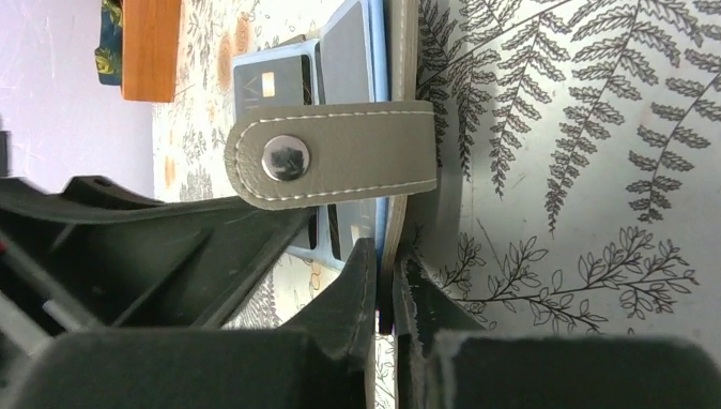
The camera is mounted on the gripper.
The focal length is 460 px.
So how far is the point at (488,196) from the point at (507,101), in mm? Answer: 26 mm
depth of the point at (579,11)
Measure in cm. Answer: 9.7 cm
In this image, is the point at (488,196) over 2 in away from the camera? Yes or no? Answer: yes
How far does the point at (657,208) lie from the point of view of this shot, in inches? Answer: 3.4 in
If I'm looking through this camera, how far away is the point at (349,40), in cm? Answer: 13.9 cm
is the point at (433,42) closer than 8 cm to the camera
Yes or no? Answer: no
